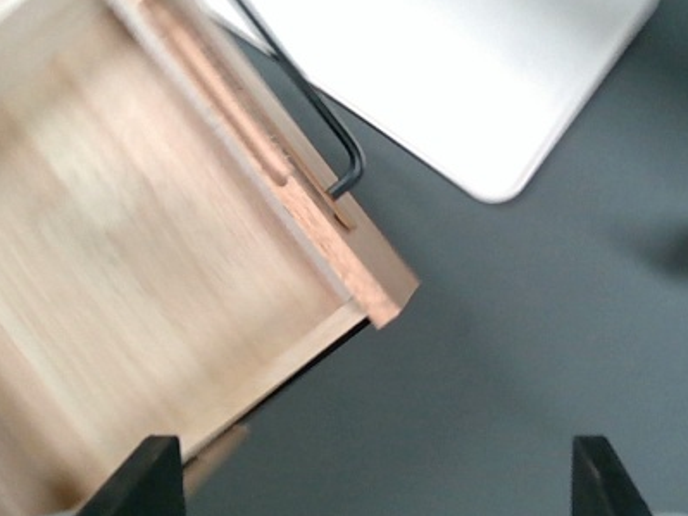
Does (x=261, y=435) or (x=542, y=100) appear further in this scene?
(x=261, y=435)

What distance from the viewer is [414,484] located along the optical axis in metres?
0.667

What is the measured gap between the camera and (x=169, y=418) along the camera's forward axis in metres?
0.461

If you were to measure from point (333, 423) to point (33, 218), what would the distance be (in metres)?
0.346

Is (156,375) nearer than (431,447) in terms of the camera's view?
Yes

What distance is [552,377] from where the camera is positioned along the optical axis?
62.8 cm

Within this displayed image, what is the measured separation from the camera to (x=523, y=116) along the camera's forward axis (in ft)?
1.986

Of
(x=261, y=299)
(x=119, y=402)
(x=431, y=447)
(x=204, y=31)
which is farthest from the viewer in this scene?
(x=431, y=447)

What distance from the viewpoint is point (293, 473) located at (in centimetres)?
69.1

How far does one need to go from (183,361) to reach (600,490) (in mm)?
376

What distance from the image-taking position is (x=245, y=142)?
35.1cm

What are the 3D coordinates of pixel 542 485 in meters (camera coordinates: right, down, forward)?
(0.193, 0.221, 0.642)

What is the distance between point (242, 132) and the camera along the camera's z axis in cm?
35.1

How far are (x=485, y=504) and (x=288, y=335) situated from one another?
0.341 m

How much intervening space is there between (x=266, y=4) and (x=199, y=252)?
1.024 ft

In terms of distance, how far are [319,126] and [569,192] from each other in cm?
24.7

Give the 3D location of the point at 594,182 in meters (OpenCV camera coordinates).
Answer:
(0.234, -0.071, 0.600)

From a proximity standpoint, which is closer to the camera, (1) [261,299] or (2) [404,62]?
(1) [261,299]

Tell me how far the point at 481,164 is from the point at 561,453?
28.9 centimetres

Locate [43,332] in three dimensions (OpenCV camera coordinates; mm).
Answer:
(-203, 50, 477)

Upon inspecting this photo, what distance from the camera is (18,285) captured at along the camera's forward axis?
478mm

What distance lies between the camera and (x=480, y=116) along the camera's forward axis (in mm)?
613

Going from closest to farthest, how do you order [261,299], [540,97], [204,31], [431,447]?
[204,31] < [261,299] < [540,97] < [431,447]
